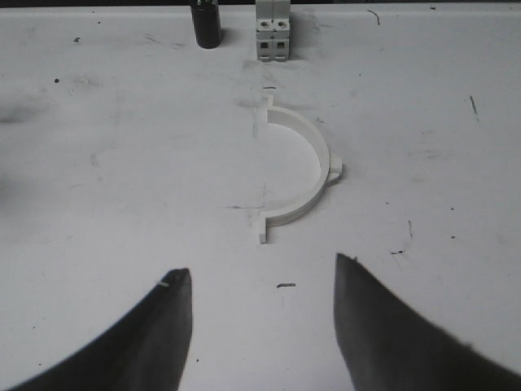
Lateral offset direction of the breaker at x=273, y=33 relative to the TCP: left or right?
For the breaker at x=273, y=33, it's right.
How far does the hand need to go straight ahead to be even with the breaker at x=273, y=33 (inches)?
That'd be 13.8 in.
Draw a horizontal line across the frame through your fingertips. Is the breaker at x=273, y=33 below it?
No.
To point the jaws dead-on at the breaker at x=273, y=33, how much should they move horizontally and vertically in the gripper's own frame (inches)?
It's 0.4 in to the right and 2.8 in up in the gripper's frame.
